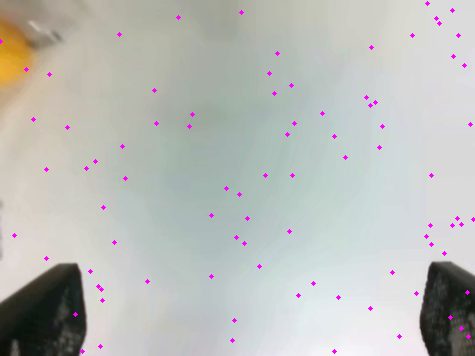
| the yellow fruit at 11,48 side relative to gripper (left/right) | left |
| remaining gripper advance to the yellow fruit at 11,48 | 173 millimetres |
